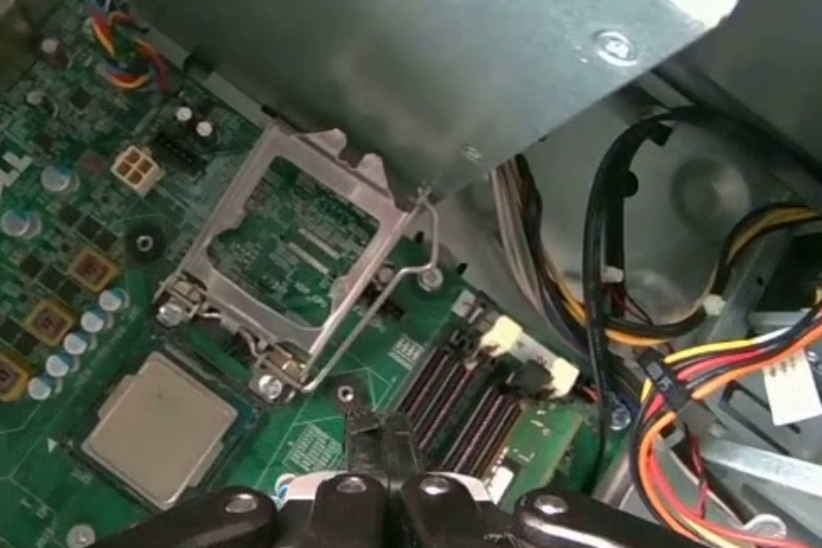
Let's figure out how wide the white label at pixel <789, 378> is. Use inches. The white label at pixel <789, 378>: about 0.5 inches.
